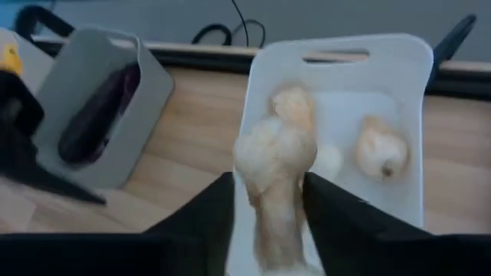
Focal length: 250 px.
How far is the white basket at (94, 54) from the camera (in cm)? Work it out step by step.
Physical size ≈ 14.7 cm
Edges: (45, 79), (150, 132)
Size in pixels = √((150 - 45)² + (132 - 79)²) = 118 px
Distance = focal length × physical size / size in pixels = 250 × 14.7 / 118 = 31.1 cm
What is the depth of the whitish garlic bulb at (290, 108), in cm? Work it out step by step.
Physical size ≈ 4.2 cm
Edges: (272, 108), (313, 108)
Size in pixels = 313 - 272 = 41 px
Distance = focal length × physical size / size in pixels = 250 × 4.2 / 41 = 25.6 cm
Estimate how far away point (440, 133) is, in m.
0.232
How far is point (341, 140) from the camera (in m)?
0.254
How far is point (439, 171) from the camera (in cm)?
22.3
